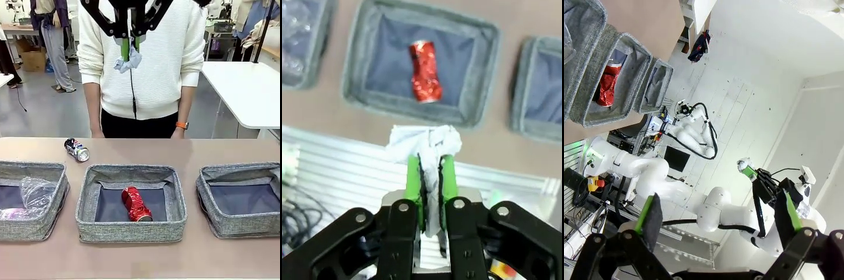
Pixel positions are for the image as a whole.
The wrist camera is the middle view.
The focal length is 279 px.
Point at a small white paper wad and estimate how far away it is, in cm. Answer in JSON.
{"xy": [426, 140], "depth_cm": 14.7}
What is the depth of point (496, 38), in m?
0.529
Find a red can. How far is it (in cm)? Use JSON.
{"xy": [424, 70], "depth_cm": 55.2}
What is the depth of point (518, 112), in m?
0.557
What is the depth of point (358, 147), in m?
0.753
